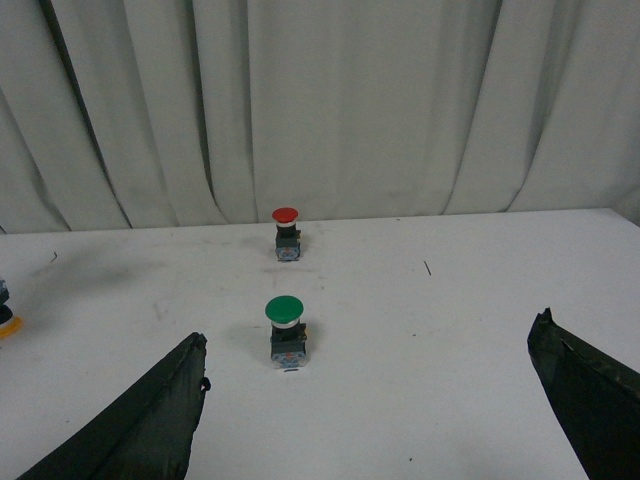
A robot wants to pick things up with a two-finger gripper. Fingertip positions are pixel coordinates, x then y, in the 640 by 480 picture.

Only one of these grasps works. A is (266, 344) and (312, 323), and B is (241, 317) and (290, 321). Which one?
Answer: A

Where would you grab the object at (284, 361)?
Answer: [[258, 330], [315, 328]]

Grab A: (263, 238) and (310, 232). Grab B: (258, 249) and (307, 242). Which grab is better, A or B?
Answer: A

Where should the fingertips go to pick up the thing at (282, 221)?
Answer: [[267, 232], [305, 230]]

